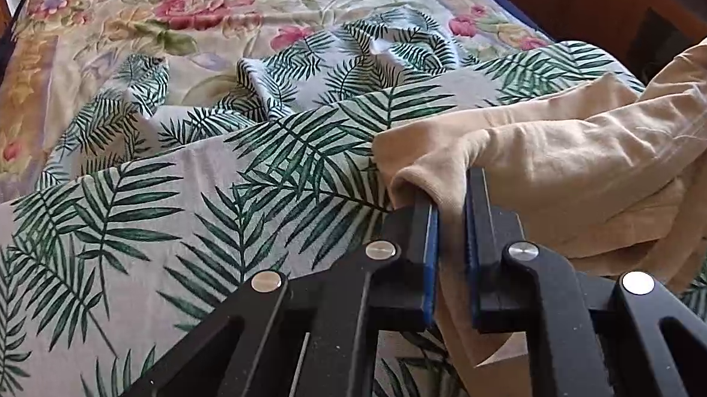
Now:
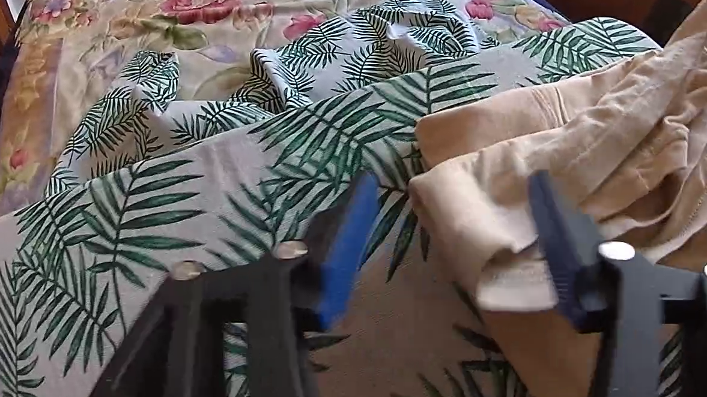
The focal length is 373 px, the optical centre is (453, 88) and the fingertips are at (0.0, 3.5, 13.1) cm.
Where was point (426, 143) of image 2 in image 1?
[381, 157]
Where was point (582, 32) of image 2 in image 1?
[547, 55]
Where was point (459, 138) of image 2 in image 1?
[409, 154]
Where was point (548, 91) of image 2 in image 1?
[499, 113]
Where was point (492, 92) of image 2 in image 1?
[448, 112]
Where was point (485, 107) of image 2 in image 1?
[435, 126]
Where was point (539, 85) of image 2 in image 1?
[495, 107]
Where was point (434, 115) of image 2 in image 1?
[389, 132]
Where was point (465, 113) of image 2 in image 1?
[416, 131]
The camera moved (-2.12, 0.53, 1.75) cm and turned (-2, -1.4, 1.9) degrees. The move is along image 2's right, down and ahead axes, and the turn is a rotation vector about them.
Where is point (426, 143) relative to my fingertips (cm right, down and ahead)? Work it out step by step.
Same point in image 1: (381, 157)
Lens distortion: too large to triangulate
Estimated depth ~ 19.9 cm
Right of the camera = (x - centre x) * depth / focal length = (426 - 453) * 19.9 / 373 = -1.4 cm
Down from the camera = (y - centre y) * depth / focal length = (143 - 88) * 19.9 / 373 = 2.9 cm
From the fingertips = (right, down, depth) - fingertips = (-1.4, 2.9, 19.9) - (0.0, 3.5, 13.1) = (-1.4, -0.6, 6.8) cm
Would the fingertips close on that exact spot? no
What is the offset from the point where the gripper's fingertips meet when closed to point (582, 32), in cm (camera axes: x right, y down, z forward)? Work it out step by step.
Same point in image 1: (547, 55)
Lens distortion: too large to triangulate
Estimated depth ~ 32.4 cm
Right of the camera ~ 11.9 cm
Down from the camera ~ -5.2 cm
From the fingertips = (right, down, depth) - fingertips = (11.9, -5.2, 32.4) - (0.0, 3.5, 13.1) = (11.9, -8.7, 19.3) cm
Would the fingertips close on that exact spot? no
